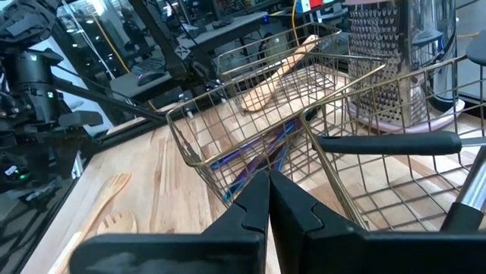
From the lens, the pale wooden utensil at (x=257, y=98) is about 65cm away.
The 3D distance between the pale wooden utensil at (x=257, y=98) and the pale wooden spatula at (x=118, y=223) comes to 42cm.
